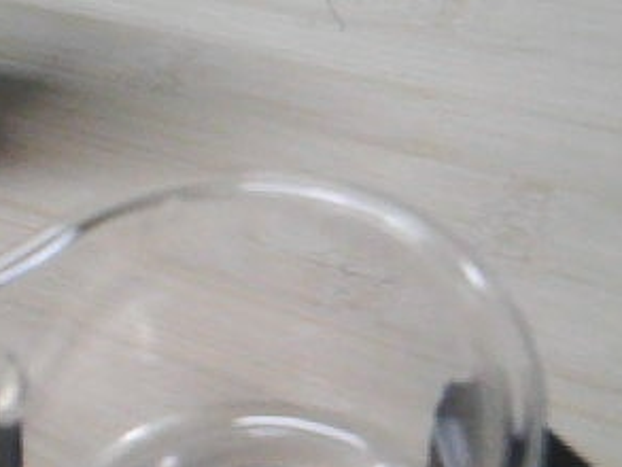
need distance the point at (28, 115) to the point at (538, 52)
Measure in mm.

I get 104 millimetres.

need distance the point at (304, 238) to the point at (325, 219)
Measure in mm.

I get 7 millimetres.

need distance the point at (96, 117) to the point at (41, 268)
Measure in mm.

I get 32 millimetres.

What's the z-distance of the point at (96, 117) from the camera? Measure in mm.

201 millimetres or so.

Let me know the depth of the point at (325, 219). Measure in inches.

7.2 inches, roughly.

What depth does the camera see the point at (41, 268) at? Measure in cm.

Depth: 19.1 centimetres.

